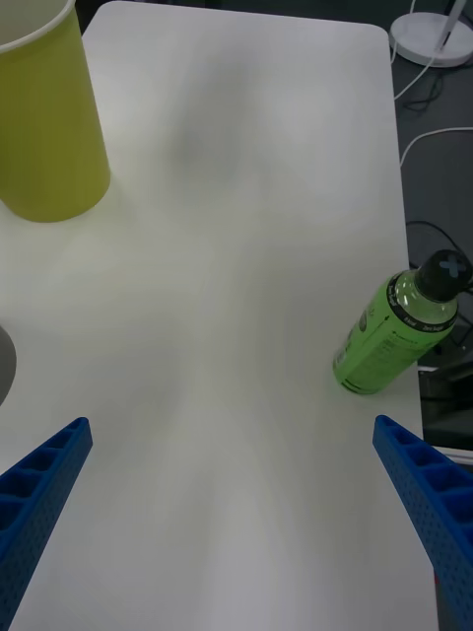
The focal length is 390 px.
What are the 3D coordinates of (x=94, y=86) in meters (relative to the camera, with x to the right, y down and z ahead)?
(-0.249, -0.410, 0.680)

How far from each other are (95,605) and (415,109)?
2.197m

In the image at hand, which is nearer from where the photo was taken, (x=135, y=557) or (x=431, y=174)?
(x=135, y=557)

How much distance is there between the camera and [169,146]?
2.012 ft

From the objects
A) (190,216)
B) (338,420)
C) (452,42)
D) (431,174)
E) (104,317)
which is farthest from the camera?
(452,42)

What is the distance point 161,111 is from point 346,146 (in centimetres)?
31.5

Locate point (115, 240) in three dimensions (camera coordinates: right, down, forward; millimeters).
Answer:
(-161, -105, 524)

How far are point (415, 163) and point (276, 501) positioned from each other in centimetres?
172.5

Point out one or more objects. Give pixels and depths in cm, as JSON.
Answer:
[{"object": "green bin", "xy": [49, 118], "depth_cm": 41.0}, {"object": "white table", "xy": [246, 196], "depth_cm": 56.6}, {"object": "plastic bottle", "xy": [393, 330], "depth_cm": 29.9}]

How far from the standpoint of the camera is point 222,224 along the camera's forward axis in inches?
21.30

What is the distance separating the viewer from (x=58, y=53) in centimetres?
37.6

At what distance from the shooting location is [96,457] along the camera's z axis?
0.395 metres

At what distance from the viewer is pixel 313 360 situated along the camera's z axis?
1.471ft

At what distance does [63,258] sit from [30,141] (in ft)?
0.479

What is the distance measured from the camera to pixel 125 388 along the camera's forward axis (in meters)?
0.429

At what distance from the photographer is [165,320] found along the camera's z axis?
46.9 cm

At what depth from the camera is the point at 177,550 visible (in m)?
0.358

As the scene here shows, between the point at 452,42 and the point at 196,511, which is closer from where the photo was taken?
the point at 196,511
